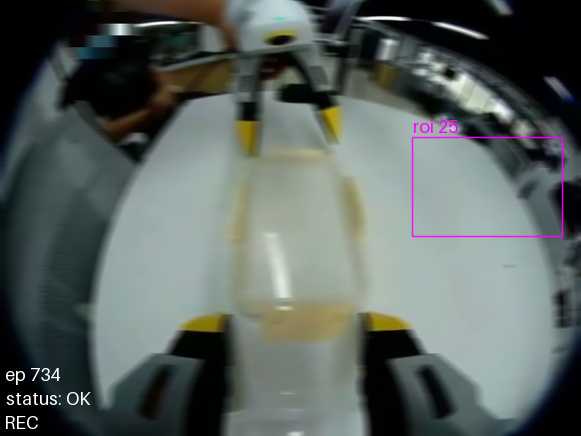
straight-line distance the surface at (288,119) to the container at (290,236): 23 centimeters
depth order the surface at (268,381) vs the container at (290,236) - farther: the container at (290,236)
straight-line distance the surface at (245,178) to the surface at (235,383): 20 centimeters
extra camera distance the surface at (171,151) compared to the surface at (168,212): 6 centimeters
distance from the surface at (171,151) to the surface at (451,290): 41 centimeters
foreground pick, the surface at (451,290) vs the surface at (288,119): the surface at (451,290)
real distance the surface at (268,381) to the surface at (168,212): 18 centimeters
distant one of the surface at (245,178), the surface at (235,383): the surface at (245,178)
